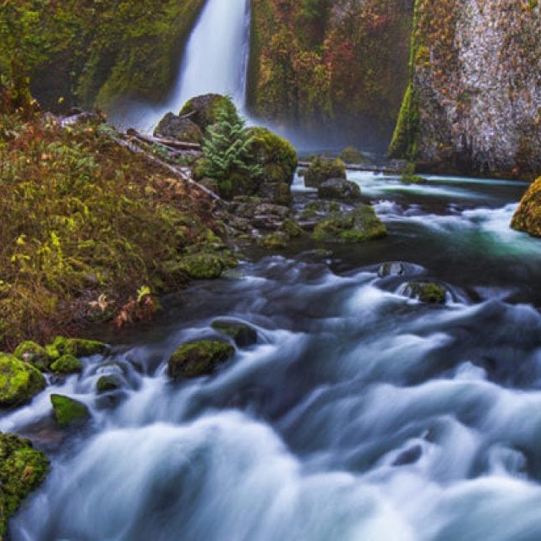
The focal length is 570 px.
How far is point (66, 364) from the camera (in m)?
4.578
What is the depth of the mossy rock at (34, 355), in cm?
460.9
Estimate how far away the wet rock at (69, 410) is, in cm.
409.0
